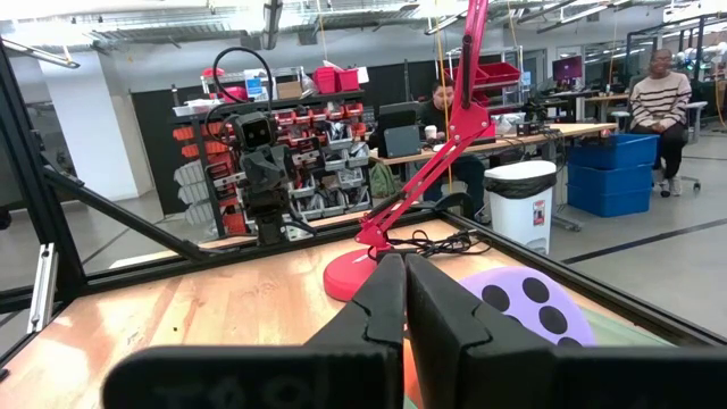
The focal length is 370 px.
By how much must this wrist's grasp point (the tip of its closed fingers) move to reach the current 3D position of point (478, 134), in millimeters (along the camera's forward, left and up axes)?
(365, -134, 113)

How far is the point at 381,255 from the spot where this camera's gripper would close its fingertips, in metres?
0.44

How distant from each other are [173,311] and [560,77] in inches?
210.54

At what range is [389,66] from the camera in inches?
179.86

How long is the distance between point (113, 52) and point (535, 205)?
500.1cm

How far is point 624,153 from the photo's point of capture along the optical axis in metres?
2.60

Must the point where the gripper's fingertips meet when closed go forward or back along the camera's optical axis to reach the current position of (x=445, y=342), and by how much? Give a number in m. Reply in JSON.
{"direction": "back", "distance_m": 0.044}

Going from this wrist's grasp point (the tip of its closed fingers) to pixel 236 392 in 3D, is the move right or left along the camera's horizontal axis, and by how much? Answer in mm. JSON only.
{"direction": "left", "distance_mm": 23}

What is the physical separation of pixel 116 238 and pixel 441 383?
13.886 ft

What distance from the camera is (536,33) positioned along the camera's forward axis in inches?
188.13

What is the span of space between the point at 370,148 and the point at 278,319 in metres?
2.01

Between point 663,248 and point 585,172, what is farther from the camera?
point 585,172

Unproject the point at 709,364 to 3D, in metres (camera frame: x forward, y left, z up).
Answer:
(0.035, -0.032, -0.015)

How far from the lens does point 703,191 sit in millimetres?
2973

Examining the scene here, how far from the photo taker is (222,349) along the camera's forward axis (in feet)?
0.12

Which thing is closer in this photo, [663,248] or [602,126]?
[663,248]

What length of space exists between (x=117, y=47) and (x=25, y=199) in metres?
4.93

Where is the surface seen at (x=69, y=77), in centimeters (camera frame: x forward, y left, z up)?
(430.6, 349.8, 153.2)

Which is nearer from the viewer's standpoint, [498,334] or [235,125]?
[498,334]

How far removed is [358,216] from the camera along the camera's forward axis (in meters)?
0.87

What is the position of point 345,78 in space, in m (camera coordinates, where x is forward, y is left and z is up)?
(2.173, 0.121, 0.759)

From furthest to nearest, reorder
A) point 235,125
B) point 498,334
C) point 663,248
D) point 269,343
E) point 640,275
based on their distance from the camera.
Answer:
point 663,248, point 640,275, point 235,125, point 269,343, point 498,334

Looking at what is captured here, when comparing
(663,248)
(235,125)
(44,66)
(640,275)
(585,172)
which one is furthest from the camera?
(44,66)

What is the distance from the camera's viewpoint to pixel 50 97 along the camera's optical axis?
169.69 inches

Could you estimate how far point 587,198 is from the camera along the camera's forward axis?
113.01 inches

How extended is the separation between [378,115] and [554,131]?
1.23 meters

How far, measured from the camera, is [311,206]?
7.603ft
